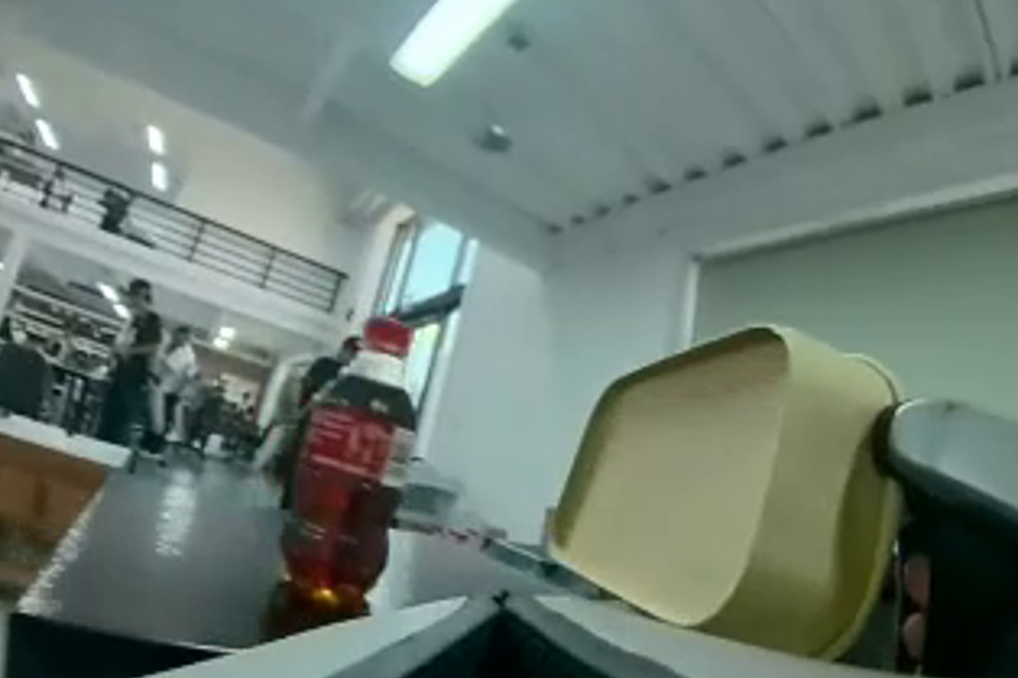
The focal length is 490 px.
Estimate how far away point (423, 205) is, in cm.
305.1
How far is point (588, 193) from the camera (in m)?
2.998
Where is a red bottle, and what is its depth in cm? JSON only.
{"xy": [361, 420], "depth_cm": 26.2}
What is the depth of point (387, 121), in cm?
268.9
